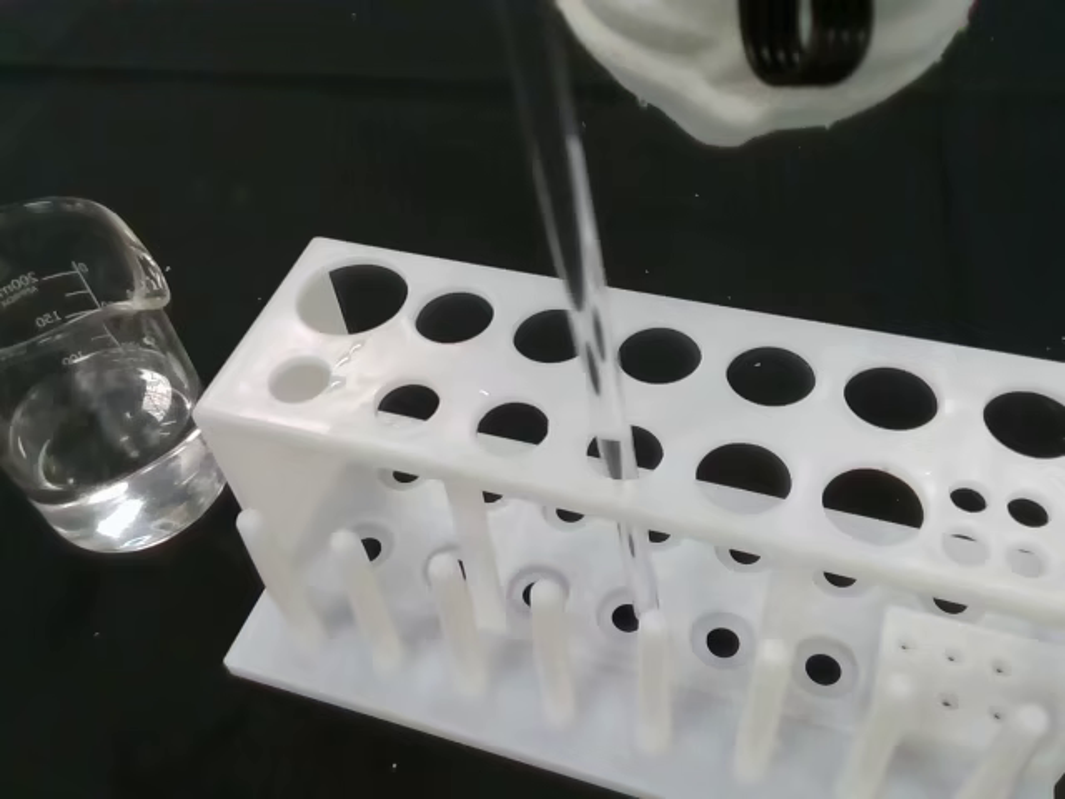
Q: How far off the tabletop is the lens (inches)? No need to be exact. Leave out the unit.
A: 11
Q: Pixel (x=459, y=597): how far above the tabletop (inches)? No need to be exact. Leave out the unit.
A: 2
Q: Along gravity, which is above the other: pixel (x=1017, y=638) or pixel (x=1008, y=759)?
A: pixel (x=1008, y=759)
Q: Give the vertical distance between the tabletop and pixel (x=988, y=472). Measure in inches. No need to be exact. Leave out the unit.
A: 3
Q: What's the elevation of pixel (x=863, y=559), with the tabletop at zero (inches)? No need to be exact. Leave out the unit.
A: 3
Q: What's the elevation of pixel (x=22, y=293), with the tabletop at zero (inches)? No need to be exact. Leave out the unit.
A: 3
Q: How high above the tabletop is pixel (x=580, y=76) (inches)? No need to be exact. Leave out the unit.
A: 0
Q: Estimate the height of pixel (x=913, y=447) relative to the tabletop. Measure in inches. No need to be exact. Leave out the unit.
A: 4
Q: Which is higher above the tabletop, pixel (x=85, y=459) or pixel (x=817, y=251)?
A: pixel (x=85, y=459)
